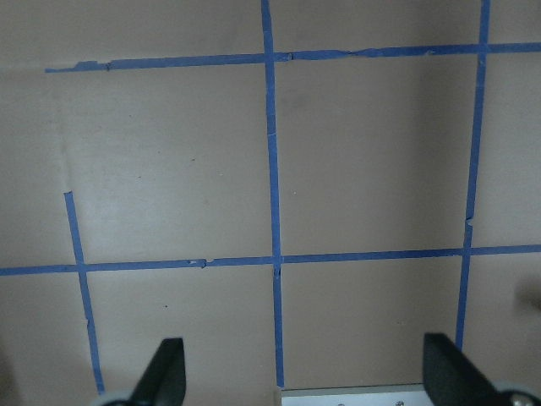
1. Checking: how far is point 106,358 from my camera right now?
[A] 913 millimeters
[B] 302 millimeters
[C] 525 millimeters
[C] 525 millimeters
2. What depth does the camera see point 365,123 at?
[A] 212 millimeters
[B] 2098 millimeters
[C] 976 millimeters
[D] 454 millimeters
[D] 454 millimeters
3. Let me know the depth of point 94,99.
[A] 445 millimeters
[B] 766 millimeters
[A] 445 millimeters
